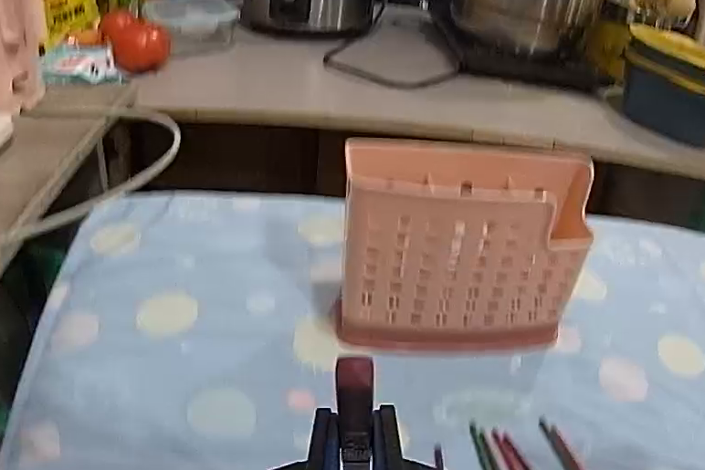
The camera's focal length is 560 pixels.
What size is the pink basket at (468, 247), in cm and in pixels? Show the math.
Actual size ≈ 15.8 cm
Opposite edges: (460, 351), (471, 146)
Size in the image = √((471 − 460)² + (351 − 146)²) = 205 px
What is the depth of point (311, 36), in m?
0.937
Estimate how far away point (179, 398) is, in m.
0.380
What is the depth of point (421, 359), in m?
0.429
